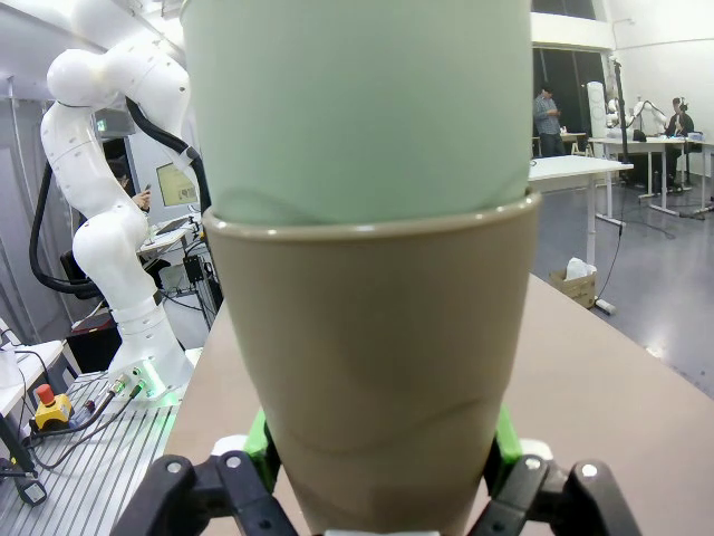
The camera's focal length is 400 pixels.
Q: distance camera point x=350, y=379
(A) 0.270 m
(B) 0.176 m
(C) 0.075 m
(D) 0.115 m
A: C
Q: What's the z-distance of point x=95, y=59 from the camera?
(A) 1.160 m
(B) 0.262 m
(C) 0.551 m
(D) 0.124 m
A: C
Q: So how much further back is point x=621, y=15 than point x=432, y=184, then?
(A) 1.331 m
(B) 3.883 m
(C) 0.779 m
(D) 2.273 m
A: B
